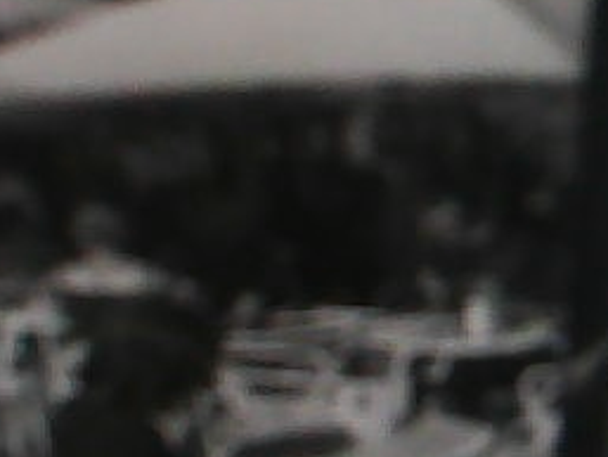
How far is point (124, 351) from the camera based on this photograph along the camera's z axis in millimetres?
58

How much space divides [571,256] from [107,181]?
2.2 cm

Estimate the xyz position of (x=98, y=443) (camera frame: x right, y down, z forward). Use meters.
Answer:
(-0.010, 0.011, 0.061)

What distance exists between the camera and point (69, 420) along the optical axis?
0.061m

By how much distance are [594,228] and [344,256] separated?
0.012m

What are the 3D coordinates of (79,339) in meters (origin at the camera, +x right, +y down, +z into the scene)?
(-0.011, 0.005, 0.058)

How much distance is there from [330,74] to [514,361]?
18 mm

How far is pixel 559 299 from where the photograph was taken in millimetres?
58

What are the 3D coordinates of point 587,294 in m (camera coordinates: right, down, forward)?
(0.014, 0.003, 0.058)

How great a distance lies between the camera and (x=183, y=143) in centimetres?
5.3

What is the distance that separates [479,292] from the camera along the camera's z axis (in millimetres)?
57

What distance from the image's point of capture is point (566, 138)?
5.3 cm

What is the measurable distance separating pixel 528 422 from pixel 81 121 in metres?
0.027

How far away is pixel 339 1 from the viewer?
0.050 meters

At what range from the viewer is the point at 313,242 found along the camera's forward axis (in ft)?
0.181

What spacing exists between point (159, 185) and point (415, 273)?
13 mm

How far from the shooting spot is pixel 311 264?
56 mm

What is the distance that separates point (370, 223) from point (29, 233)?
1.6cm
